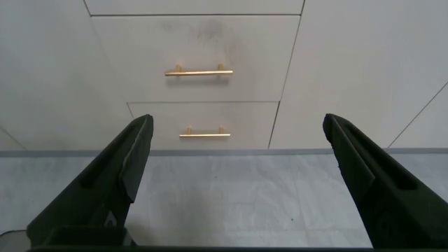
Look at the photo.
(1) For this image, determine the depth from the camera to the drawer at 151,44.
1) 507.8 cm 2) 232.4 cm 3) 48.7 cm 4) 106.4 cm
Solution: 3
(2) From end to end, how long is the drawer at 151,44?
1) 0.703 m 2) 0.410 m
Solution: 2
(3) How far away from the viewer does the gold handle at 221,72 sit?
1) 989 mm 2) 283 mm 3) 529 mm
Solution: 3
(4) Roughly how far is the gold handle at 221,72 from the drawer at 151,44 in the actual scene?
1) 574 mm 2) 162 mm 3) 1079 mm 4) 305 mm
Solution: 2
